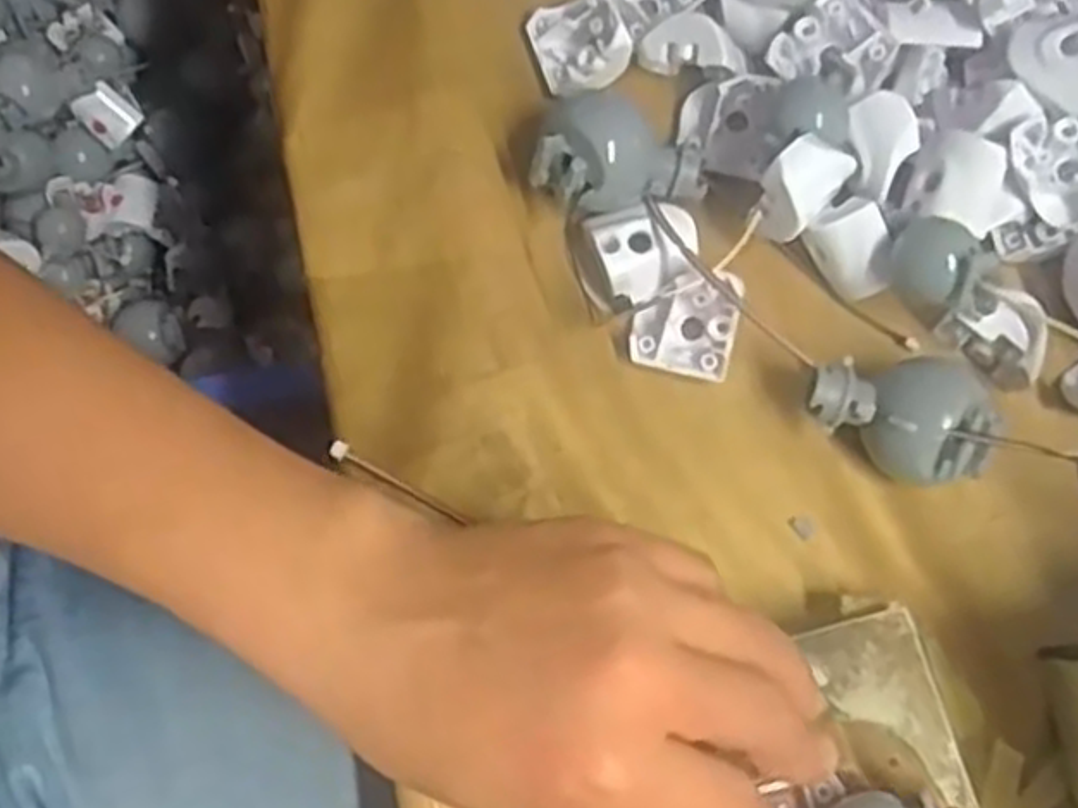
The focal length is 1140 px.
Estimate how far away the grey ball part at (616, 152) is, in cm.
35.3
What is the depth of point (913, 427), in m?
0.317
